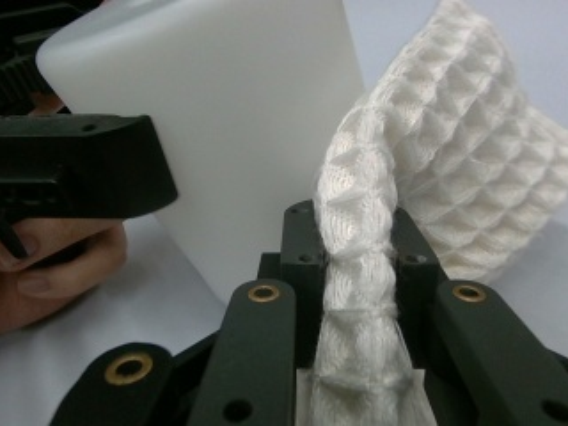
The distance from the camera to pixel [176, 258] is two hundred twenty-eight millimetres.
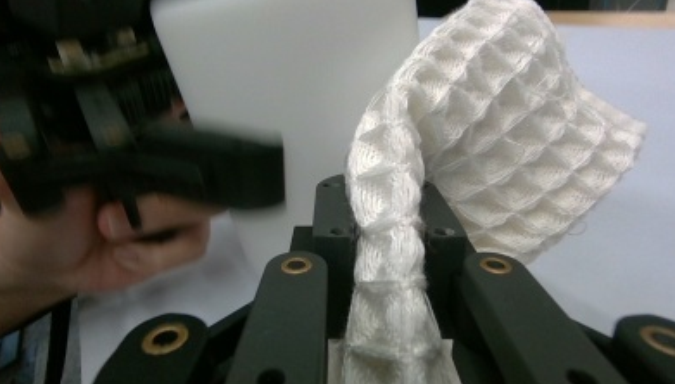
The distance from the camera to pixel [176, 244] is one hundred eighty-five millimetres.
